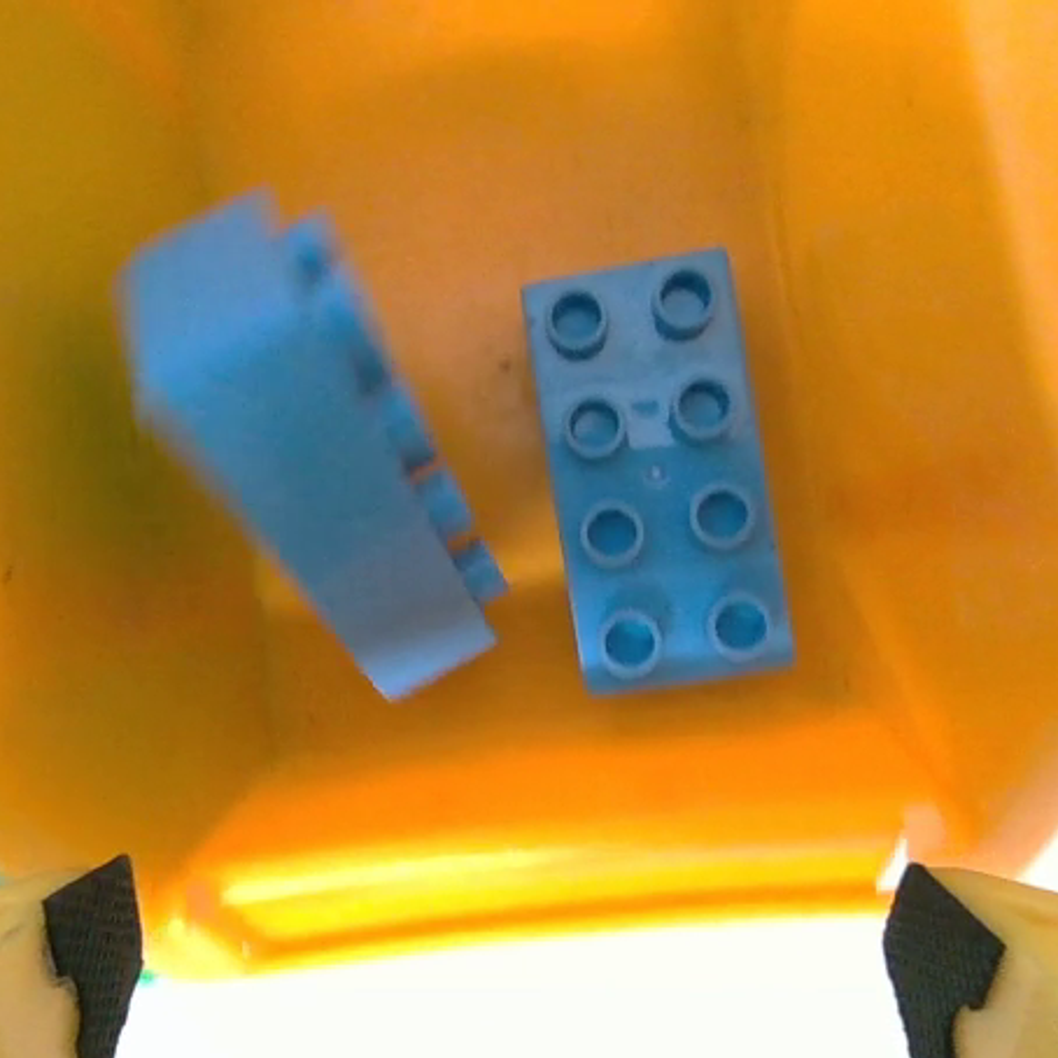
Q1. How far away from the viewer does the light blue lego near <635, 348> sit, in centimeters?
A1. 14 cm

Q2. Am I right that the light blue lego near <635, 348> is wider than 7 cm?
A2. nope

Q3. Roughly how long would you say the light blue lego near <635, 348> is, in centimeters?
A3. 6 cm

